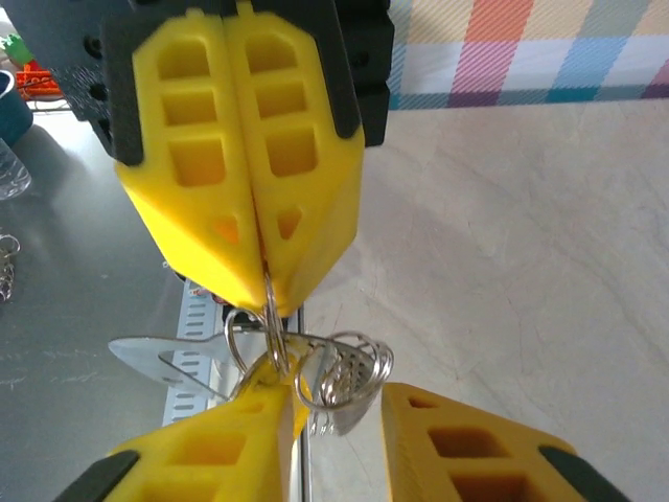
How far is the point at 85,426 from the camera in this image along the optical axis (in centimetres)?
38.3

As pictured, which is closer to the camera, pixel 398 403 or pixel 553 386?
pixel 398 403

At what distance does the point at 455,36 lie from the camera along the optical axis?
61.1 centimetres

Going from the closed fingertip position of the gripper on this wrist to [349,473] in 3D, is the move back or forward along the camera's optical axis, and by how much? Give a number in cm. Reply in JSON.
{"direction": "forward", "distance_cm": 26.7}

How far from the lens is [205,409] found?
0.398 m

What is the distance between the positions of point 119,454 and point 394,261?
43.7 centimetres

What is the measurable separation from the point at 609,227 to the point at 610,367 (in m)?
0.190

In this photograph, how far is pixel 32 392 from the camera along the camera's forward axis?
40.0cm

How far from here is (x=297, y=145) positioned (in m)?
0.085

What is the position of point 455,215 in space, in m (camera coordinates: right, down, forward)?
(0.160, -0.047, 0.524)

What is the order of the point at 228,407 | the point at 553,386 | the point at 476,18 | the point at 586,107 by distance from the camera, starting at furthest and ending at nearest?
the point at 586,107 → the point at 476,18 → the point at 553,386 → the point at 228,407

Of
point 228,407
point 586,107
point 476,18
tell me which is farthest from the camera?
point 586,107

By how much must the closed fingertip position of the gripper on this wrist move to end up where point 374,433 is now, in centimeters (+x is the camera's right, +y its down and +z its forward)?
(4.0, 13.2, 28.6)

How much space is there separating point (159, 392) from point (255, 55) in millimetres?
389

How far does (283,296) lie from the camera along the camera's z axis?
7.9cm

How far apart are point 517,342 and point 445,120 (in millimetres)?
361

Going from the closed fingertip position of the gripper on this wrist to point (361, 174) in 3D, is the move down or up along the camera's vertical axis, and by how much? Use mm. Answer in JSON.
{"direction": "up", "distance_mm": 52}

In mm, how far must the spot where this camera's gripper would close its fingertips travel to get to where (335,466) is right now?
312

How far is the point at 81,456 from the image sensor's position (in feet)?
1.209

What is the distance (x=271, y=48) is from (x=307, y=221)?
4.2cm

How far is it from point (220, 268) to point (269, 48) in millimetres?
50

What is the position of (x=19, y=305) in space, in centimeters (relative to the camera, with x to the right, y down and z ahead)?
(-34.5, 5.9, 45.3)

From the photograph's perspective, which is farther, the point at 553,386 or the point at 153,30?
the point at 553,386

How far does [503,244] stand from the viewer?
0.498 metres

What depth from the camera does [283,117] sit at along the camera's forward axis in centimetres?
8.4

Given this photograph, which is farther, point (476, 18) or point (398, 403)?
point (476, 18)

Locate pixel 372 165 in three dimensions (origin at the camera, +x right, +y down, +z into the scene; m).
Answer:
(0.060, -0.122, 0.577)
